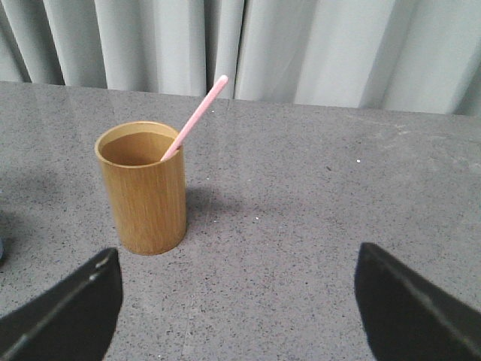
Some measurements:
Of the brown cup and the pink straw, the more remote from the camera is the brown cup.
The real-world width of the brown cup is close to 3 inches.
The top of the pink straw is 8 inches above the table.
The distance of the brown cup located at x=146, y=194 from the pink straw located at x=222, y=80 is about 5 inches.
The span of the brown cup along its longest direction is 6 inches.
